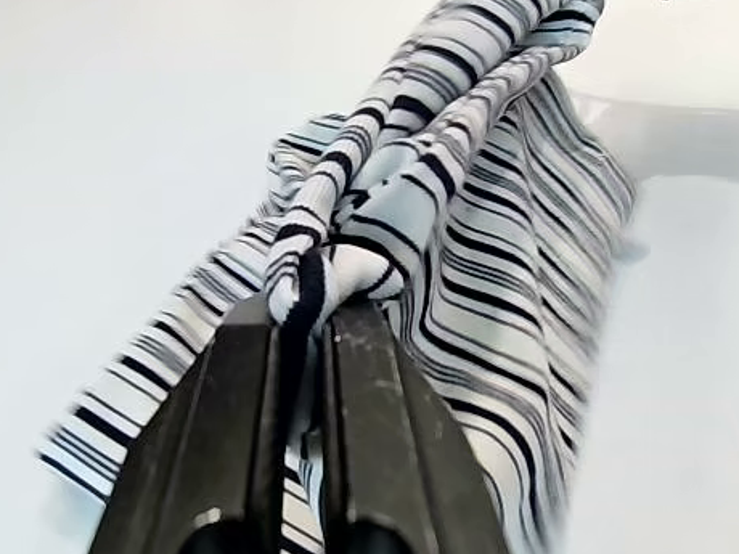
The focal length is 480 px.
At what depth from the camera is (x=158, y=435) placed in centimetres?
5.9

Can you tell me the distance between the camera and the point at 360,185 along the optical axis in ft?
0.34

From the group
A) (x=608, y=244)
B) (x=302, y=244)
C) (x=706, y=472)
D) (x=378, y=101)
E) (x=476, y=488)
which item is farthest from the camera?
(x=608, y=244)

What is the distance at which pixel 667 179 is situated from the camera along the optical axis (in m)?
0.29

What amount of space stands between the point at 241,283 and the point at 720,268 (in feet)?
0.72

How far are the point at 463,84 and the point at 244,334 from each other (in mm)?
103

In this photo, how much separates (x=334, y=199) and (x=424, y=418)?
0.05 meters

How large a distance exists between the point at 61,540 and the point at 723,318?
0.27 m

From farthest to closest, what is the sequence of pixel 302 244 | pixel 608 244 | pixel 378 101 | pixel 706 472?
pixel 608 244 > pixel 706 472 > pixel 378 101 > pixel 302 244

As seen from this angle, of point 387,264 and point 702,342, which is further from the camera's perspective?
point 702,342

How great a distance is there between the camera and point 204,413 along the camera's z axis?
0.06 metres

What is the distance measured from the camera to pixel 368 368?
67 mm

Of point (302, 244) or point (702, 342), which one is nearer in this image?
point (302, 244)

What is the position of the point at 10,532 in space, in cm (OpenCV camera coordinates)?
(-11.4, 8.2, 14.4)

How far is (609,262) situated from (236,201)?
0.18 meters

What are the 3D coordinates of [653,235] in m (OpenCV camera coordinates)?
(0.139, -0.021, 0.257)

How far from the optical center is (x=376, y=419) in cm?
6.1

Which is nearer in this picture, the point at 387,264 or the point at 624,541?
the point at 387,264

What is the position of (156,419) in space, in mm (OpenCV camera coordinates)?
(-28, 19, 61)

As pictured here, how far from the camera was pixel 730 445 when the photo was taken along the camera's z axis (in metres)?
0.18

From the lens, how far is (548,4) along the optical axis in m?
0.17

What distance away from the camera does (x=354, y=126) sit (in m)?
0.12
